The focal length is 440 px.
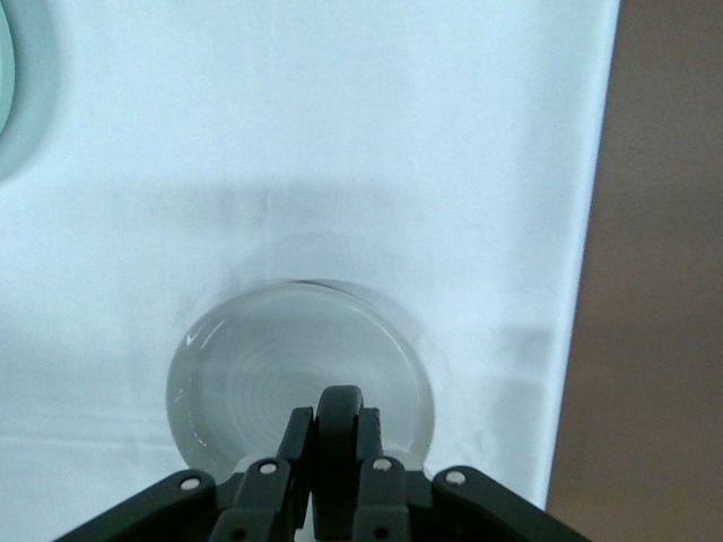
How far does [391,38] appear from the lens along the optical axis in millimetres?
254

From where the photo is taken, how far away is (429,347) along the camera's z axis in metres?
0.293

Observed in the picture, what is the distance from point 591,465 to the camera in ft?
0.996

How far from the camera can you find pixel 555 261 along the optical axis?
0.900 ft

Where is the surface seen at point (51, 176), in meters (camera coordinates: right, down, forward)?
(-0.209, -0.064, 0.289)

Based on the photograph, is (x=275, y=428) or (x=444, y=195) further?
(x=275, y=428)

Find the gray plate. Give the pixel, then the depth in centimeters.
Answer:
(259, 360), 29.7 centimeters

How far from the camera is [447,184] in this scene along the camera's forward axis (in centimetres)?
26.9

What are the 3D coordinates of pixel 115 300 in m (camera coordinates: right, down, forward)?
(-0.175, 0.020, 0.305)

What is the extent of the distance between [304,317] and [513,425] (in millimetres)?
162

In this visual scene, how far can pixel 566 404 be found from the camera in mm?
295

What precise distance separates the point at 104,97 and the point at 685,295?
1.274 ft

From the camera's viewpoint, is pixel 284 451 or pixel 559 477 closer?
pixel 284 451

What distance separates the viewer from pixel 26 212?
0.972 feet

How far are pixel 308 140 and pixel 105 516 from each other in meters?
0.222

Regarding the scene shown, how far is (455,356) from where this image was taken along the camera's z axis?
0.293 m

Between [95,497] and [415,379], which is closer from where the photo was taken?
[415,379]

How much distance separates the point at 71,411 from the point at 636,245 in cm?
41.4
